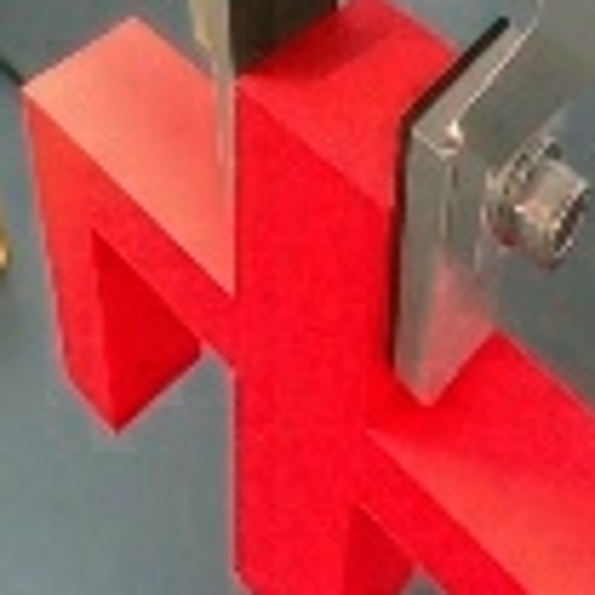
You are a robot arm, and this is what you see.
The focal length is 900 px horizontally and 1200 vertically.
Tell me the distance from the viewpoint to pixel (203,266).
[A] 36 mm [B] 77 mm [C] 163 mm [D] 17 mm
C
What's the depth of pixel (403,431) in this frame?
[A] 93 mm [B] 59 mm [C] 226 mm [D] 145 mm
D
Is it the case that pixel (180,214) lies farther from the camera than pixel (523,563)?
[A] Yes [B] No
A
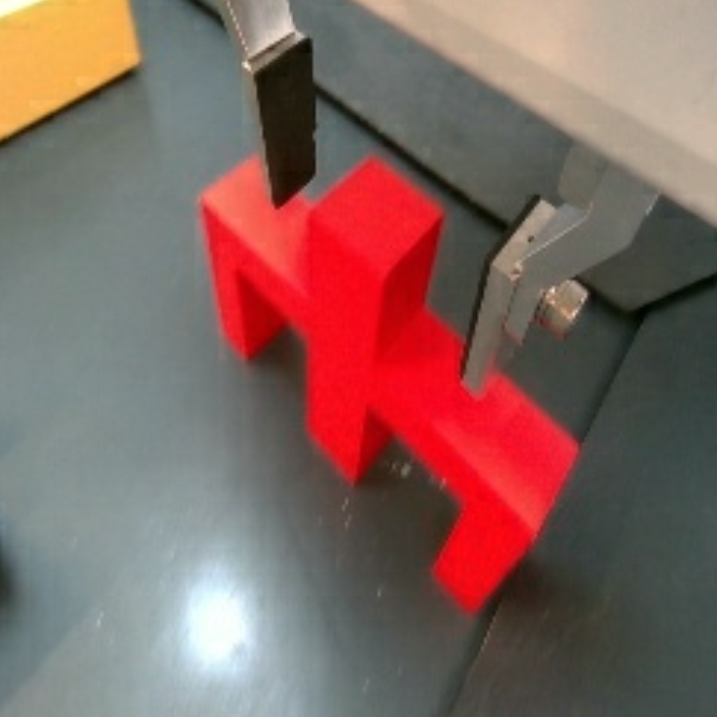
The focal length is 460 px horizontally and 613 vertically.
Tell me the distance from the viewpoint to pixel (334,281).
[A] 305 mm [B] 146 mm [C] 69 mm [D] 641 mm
B
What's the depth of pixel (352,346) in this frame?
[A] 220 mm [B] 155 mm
B
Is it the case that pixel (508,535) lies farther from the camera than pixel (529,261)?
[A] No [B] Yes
B
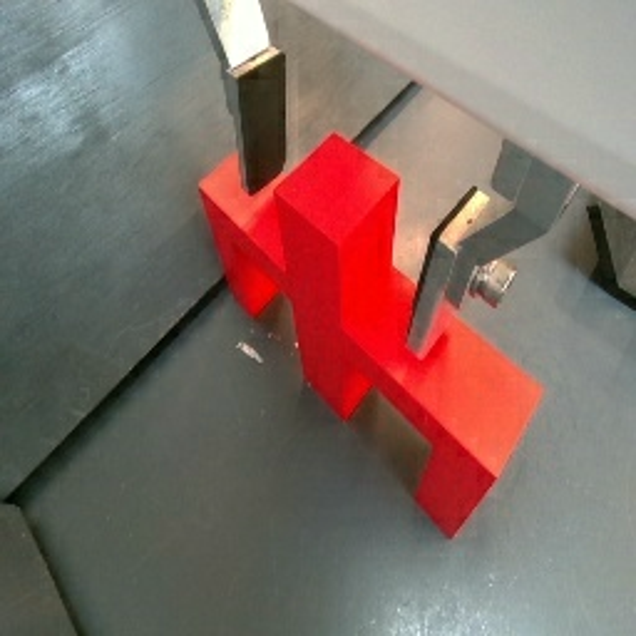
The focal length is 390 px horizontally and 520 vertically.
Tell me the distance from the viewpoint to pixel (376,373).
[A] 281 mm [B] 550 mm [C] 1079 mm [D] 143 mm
D
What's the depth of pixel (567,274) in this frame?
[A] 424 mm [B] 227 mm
B
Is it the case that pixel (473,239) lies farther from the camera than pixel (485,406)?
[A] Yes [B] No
B
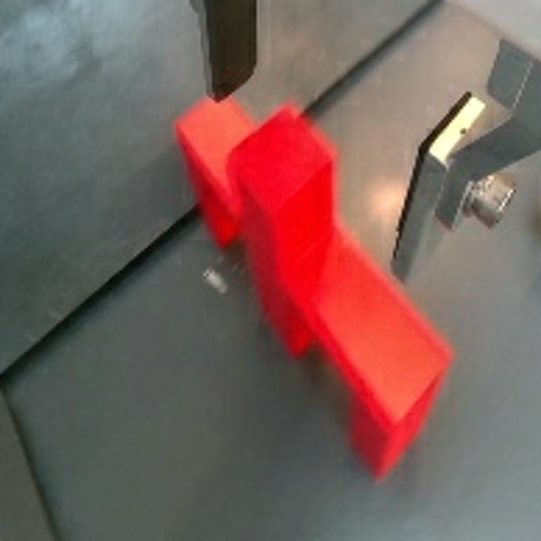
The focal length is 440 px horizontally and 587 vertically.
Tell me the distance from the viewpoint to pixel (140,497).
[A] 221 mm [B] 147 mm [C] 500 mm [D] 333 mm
A
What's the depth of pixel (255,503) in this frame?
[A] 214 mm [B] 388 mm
A
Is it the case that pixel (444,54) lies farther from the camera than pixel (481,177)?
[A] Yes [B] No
A
